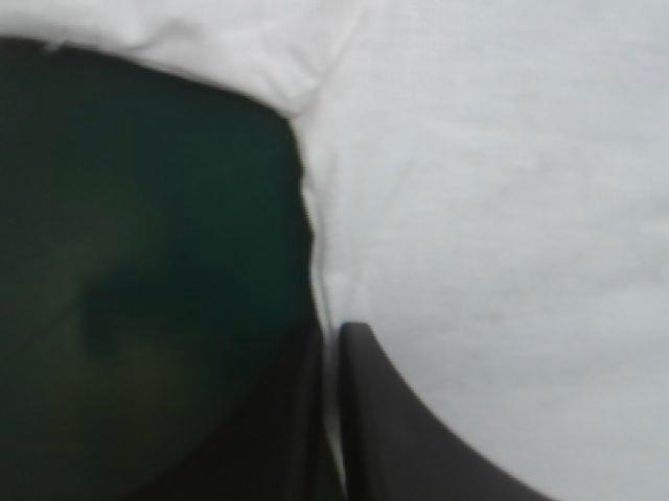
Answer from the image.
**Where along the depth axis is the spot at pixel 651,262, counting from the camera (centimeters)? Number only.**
12.0

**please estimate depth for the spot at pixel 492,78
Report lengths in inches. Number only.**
4.3

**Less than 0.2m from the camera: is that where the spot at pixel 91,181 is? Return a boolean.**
True

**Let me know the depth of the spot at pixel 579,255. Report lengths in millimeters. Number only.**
119

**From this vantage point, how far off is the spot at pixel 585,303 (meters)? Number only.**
0.120

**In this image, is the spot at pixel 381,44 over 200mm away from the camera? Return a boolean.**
False

